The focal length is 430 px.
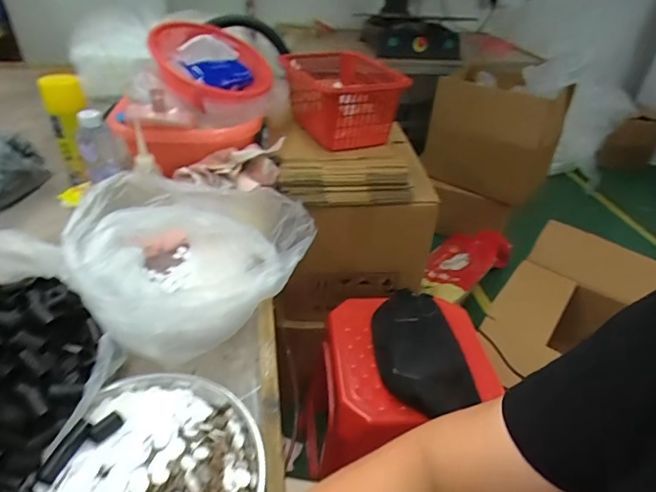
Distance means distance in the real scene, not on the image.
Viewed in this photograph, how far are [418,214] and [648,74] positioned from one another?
2.161 m

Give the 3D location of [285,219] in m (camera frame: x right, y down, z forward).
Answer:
(-0.059, -0.038, 0.595)

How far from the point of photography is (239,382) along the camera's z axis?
1.693ft

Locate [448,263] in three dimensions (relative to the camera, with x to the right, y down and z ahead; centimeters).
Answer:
(45.1, 6.4, 159.8)

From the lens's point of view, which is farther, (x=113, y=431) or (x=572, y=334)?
(x=572, y=334)

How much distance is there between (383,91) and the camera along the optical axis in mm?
782

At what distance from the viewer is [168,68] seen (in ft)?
2.438

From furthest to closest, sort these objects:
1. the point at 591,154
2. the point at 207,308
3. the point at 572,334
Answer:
the point at 591,154
the point at 572,334
the point at 207,308

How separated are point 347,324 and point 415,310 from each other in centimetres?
13.5

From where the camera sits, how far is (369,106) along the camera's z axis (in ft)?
2.655

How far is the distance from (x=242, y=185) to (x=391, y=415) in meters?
0.471

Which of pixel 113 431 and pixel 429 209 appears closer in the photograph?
pixel 113 431

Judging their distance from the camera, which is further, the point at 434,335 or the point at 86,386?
the point at 434,335

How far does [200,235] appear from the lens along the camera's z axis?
61.9 cm

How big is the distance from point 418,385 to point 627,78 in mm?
2260

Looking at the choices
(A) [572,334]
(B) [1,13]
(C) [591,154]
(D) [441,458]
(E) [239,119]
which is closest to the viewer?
(D) [441,458]

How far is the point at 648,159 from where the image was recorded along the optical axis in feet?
7.263

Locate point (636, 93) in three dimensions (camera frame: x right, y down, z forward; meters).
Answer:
(1.592, -0.786, 2.207)

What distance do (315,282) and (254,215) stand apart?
370 mm

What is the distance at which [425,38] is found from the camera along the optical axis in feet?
5.195

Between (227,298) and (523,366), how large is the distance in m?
0.991

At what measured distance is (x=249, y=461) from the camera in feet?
1.370

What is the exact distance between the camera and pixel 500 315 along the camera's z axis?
123.1cm
